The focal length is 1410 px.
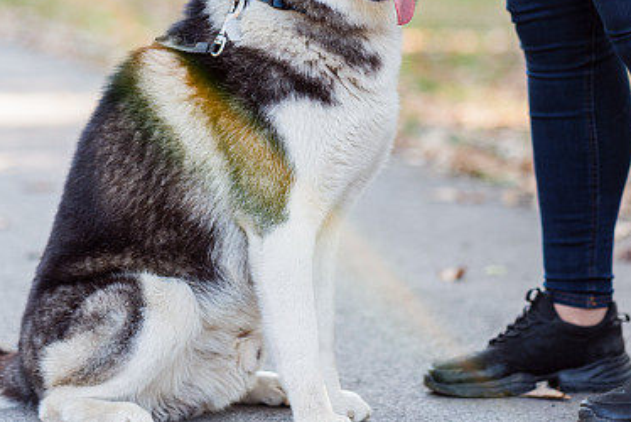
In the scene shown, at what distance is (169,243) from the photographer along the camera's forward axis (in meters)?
3.31

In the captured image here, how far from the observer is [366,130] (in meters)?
3.27

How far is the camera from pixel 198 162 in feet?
10.8

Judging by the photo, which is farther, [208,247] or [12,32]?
[12,32]

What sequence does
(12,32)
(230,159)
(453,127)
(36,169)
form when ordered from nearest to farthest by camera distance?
(230,159)
(36,169)
(453,127)
(12,32)

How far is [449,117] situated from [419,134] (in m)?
0.51

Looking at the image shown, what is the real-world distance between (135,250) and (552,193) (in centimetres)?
107

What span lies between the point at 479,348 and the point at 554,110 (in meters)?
0.95

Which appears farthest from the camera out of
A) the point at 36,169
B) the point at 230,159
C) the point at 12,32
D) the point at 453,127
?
the point at 12,32

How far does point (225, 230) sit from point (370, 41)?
0.57m

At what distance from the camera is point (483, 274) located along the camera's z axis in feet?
16.9

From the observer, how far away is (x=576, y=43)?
3.46 m

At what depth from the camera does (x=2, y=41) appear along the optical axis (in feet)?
43.2

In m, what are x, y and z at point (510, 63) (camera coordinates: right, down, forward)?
(1.54, -1.17, 11.07)

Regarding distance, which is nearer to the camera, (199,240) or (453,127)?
(199,240)

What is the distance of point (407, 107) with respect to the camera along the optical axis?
29.7 feet

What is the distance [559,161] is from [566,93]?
17cm

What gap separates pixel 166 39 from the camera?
348 cm

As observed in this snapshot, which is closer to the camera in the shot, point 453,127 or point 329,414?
point 329,414

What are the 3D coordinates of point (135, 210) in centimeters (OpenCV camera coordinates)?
(-42, 0, 332)

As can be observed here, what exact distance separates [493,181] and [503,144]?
86 cm

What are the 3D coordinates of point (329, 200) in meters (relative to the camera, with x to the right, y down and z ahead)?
(0.03, -0.03, 3.30)

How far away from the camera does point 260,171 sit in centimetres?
324
